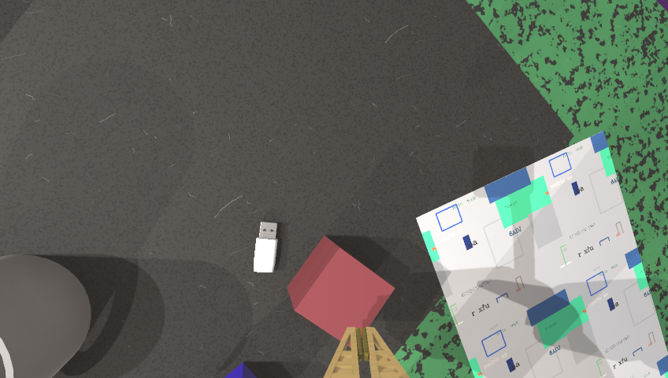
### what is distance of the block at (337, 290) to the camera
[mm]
223 millimeters

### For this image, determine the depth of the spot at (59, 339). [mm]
196 millimeters

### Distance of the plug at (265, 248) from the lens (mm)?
252 millimeters

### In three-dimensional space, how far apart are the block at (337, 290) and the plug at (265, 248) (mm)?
63 millimeters

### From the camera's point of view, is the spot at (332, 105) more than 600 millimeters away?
nope

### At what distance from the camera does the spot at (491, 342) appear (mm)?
308 millimeters

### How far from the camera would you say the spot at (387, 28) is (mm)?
276 millimeters

